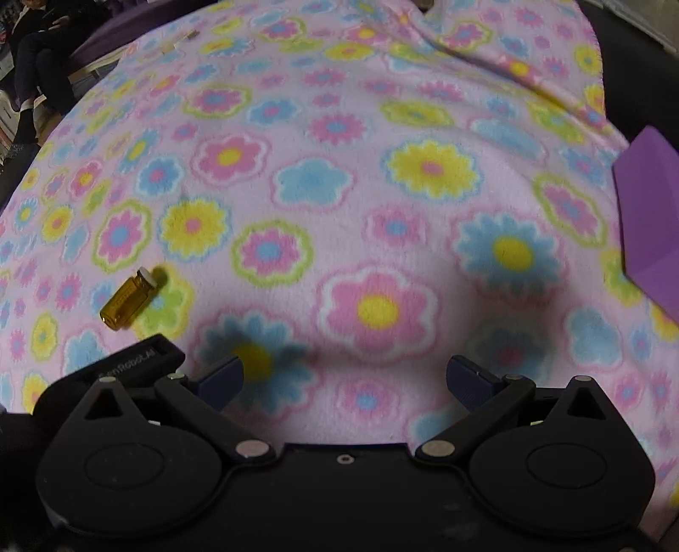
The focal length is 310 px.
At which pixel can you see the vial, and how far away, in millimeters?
(127,302), 190 millimeters

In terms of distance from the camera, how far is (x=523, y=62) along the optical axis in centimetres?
26.8

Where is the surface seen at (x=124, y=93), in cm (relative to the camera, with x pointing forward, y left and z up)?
(35.7, 36.6, 30.7)

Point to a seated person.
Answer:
(34,64)

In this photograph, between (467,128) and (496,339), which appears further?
(467,128)

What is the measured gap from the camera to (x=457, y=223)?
19.6 centimetres

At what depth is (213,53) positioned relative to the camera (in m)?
0.312

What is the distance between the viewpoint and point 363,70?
276mm

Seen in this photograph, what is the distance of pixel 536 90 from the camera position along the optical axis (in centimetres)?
27.0

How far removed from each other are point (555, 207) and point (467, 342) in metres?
0.124

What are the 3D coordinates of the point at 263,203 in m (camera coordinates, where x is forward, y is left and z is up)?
(0.220, 0.061, 0.056)

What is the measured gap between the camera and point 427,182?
0.685ft

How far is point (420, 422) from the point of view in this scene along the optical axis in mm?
158

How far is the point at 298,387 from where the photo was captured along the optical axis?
172 mm

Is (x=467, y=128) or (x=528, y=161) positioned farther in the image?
(x=467, y=128)

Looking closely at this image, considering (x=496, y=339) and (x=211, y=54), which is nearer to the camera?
(x=496, y=339)

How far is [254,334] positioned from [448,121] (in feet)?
0.730

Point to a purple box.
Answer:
[649,212]

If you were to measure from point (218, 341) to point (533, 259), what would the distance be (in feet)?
0.687

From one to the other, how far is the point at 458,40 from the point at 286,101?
0.809ft
